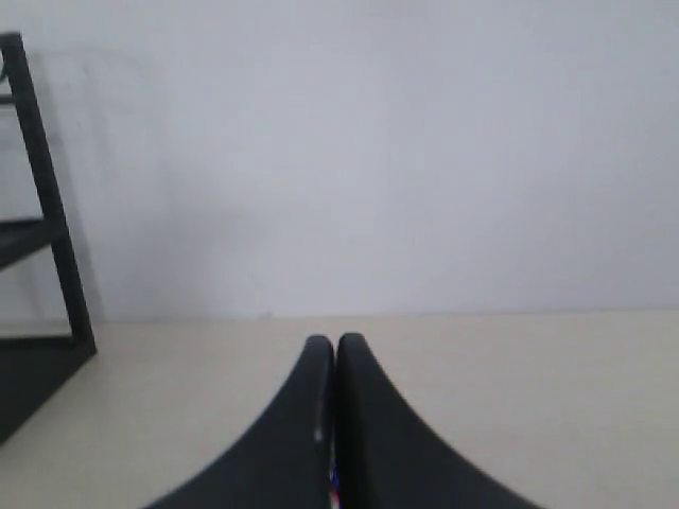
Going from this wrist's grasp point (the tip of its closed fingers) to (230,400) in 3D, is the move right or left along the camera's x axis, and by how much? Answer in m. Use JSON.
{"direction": "left", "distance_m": 0.114}

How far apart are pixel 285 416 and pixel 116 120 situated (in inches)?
27.12

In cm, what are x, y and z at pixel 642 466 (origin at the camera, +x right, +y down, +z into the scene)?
(24.2, 18.6, 42.0)

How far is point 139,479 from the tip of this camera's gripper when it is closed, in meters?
0.423

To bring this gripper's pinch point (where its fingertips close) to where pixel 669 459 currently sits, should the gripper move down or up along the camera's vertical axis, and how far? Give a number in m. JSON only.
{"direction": "down", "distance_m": 0.151}

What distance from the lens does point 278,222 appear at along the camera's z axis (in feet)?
2.269

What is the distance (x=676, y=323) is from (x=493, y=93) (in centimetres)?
34.9

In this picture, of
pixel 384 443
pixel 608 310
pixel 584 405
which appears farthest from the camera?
pixel 608 310

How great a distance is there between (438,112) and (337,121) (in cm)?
12.1

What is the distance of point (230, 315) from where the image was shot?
0.742 metres

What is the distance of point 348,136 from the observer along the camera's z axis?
645 millimetres

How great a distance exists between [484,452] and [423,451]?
0.426m

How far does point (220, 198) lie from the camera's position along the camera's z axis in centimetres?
69.4

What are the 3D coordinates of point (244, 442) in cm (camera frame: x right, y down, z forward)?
(-1.3, 3.0, 7.4)

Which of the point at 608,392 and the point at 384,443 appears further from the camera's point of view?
the point at 608,392

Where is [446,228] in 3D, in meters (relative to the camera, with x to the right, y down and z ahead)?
(0.137, -0.006, 0.660)

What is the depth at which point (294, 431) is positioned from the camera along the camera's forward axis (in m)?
0.077

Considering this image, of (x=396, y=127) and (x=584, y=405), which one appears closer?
(x=584, y=405)

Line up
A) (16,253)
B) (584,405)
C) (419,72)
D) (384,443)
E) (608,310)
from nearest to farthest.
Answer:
(384,443)
(584,405)
(16,253)
(419,72)
(608,310)

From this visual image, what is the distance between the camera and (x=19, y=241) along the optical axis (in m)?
0.556

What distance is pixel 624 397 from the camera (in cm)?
50.4

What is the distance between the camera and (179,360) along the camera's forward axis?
654 millimetres

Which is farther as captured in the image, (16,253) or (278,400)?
(16,253)

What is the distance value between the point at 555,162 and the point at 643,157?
0.095 meters

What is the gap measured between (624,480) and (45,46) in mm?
780

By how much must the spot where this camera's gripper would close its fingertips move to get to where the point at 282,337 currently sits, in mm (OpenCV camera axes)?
(-72, 105, 562)

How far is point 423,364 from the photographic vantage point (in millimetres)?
591
